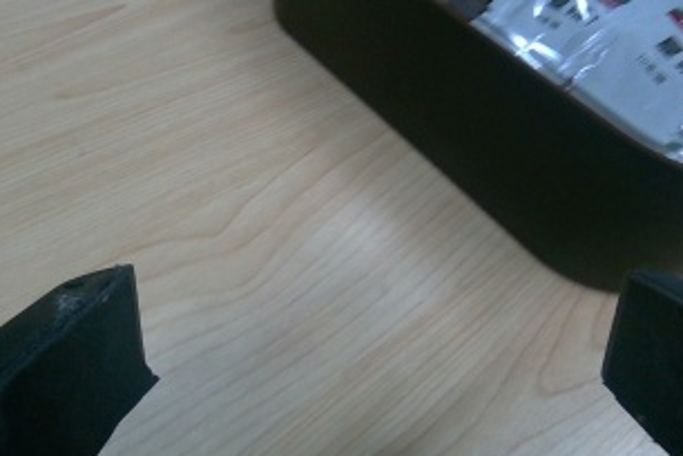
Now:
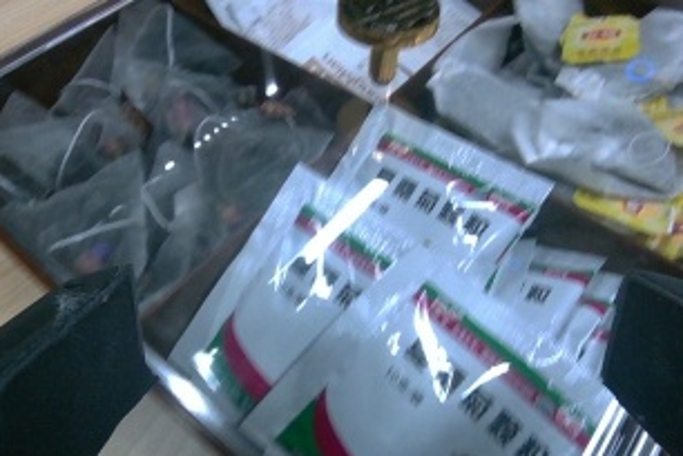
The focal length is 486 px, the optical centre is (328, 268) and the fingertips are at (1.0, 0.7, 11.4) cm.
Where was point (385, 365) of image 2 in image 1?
[638, 52]
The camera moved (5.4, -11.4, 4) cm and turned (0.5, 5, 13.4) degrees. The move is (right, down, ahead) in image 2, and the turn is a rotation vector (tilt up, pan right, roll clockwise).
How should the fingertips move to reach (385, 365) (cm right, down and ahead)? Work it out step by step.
In image 1: (638, 52)
Lens distortion: small
With the camera's turn undone = (638, 52) rotated by (-0.5, -5, -13.4) degrees = (527, 9)
Disparity in y = 9 - 365 = -356 px
Pixels from centre = 9 - 268 = -259 px
Depth = (focal length · move down - pixels from centre · move ahead) / disparity = (486 · (-11.4) - (-259) · 4) / (-356) = (-5540.4 - (-1036)) / (-356) = -4504.4 / (-356) = 12.7 cm
Right of the camera = (x - centre x) · depth / focal length = (385 - 328) · 12.7 / 486 = 1.5 cm
Down from the camera = (y - centre y) · depth / focal length = (365 - 268) · 12.7 / 486 = 2.5 cm
Offset = (right, down, depth) - fingertips = (1.5, 2.5, 12.7) - (1.0, 0.7, 11.4) = (0.5, 1.8, 1.3) cm
Between the fingers? no
